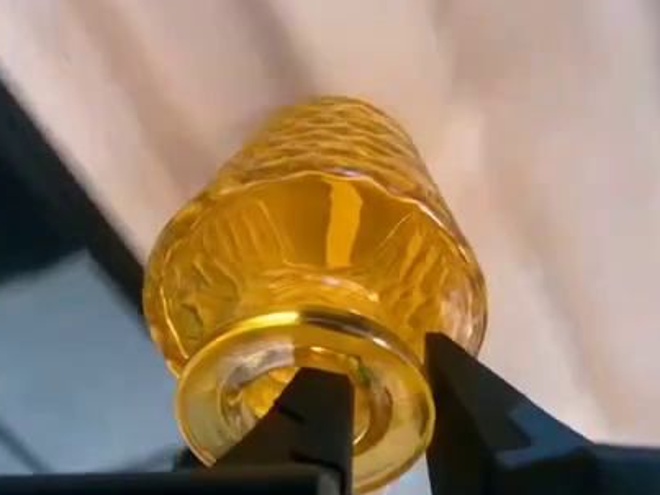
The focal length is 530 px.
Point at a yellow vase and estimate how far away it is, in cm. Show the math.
Position in the image: (311, 267)
Opposite edges: (200, 193), (432, 425)
Span in pixels = sqrt((432 - 200)^2 + (425 - 193)^2) = 328 px
Real span: about 6.2 cm
Distance = focal length * real span / span in pixels = 530 * 6.2 / 328 = 10.0 cm
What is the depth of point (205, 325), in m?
0.108
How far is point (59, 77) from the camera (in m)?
0.180
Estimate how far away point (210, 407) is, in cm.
9.3
